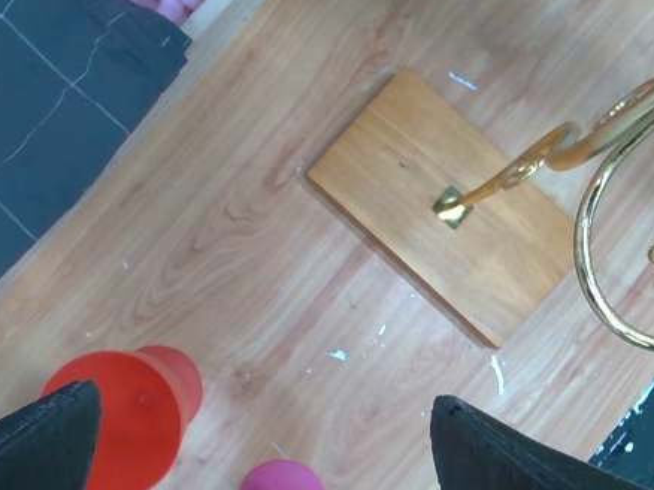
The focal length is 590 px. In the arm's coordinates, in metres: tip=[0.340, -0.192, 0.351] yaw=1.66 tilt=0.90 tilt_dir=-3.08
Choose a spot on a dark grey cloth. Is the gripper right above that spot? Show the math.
Dark grey cloth: at (9, 105)
Where the gripper would land: (255, 359)
Error right in the image ≈ -0.184 m
Error up in the image ≈ 0.185 m
Image right, in the arm's axes = (cos(yaw), sin(yaw)) = (cos(1.66), sin(1.66)) = (-0.089, 0.996)
Image up, in the arm's axes = (-sin(yaw), cos(yaw)) = (-0.996, -0.089)
Move = error right × image right + error up × image up = -0.184 × (-0.089, 0.996) + 0.185 × (-0.996, -0.089) = (-0.168, -0.200) m
Target = tip + move = (0.340, -0.192) + (-0.168, -0.200) = (0.172, -0.392) m
Distance to move = √((-0.168)² + (-0.200)²) = 0.261 m
Lined up (within 0.02 m)? 0.261 ≥ 0.02, so no
